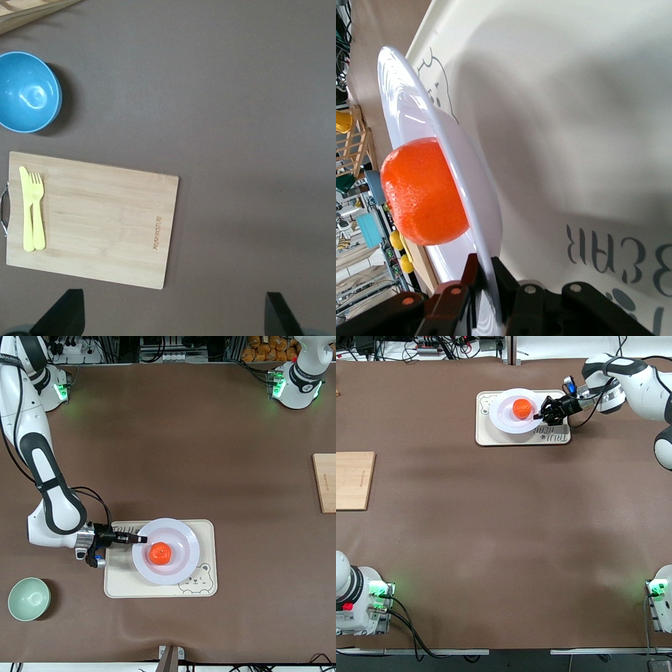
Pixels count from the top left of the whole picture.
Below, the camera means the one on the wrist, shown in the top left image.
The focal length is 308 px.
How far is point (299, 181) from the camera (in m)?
0.599
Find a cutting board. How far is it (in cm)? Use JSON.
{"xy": [93, 218], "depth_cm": 60.8}
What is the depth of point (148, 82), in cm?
56.8
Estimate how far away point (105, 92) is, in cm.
57.2
